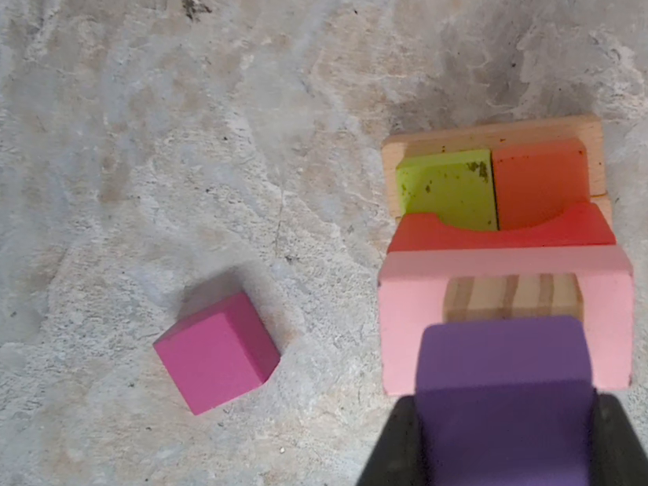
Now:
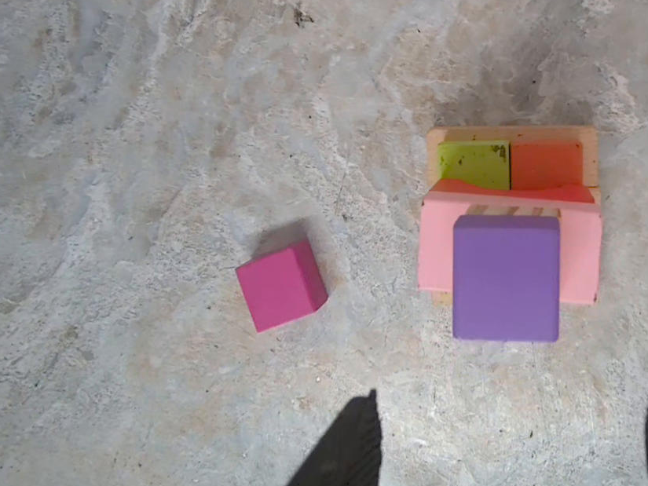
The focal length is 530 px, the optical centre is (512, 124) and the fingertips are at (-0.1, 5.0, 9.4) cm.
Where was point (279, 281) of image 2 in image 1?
[212, 355]
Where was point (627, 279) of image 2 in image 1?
[646, 293]
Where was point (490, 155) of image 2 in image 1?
[467, 176]
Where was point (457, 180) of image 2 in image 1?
[426, 216]
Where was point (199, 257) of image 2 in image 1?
[108, 328]
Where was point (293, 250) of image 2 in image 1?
[225, 312]
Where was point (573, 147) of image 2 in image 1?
[575, 155]
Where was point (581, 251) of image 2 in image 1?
[610, 325]
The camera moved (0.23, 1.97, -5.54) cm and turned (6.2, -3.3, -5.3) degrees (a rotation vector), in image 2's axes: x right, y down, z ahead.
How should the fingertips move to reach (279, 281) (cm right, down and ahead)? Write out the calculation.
In image 1: (212, 355)
Lens distortion: small
With the camera's turn undone = (212, 355) rotated by (-6.2, 3.3, 5.3) degrees = (214, 389)
Disparity in y = 389 - 281 = 108 px
Pixels from centre = 389 - 124 = 265 px
Depth = (focal length * move down - pixels from centre * move ahead) / disparity = (530 * 1.97 - 265 * (-5.54)) / 108 = (1044.1 - (-1468.1)) / 108 = 2512.2 / 108 = 23.3 cm
Right of the camera ~ -10.1 cm
Down from the camera ~ 6.4 cm
From the fingertips = (right, down, depth) - fingertips = (-10.1, 6.4, 23.3) - (-0.1, 5.0, 9.4) = (-10.0, 1.4, 13.9) cm
Between the fingers? no
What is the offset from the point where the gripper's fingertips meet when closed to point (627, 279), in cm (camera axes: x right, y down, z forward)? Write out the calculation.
In image 1: (646, 293)
Lens distortion: small
With the camera's turn undone = (646, 293) rotated by (-6.2, 3.3, 5.3) degrees = (666, 376)
Disparity in y = 376 - 279 = 97 px
Pixels from centre = 376 - 124 = 252 px
Depth = (focal length * move down - pixels from centre * move ahead) / disparity = (530 * 1.97 - 252 * (-5.54)) / 97 = (1044.1 - (-1396.08)) / 97 = 2440.18 / 97 = 25.2 cm
Right of the camera ~ 5.5 cm
Down from the camera ~ 6.9 cm
From the fingertips = (right, down, depth) - fingertips = (5.5, 6.9, 25.2) - (-0.1, 5.0, 9.4) = (5.6, 1.9, 15.8) cm
Between the fingers? no
